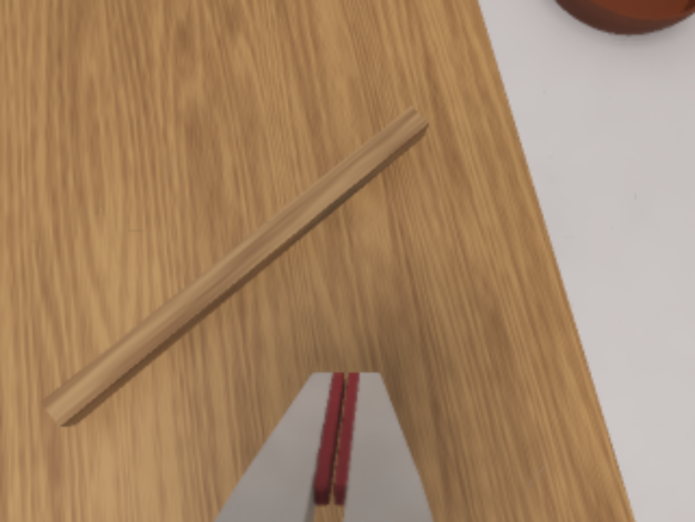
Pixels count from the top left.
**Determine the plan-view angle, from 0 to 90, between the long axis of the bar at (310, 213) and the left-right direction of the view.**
approx. 42 deg

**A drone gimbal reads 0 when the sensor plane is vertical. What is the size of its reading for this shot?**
approx. 75 deg

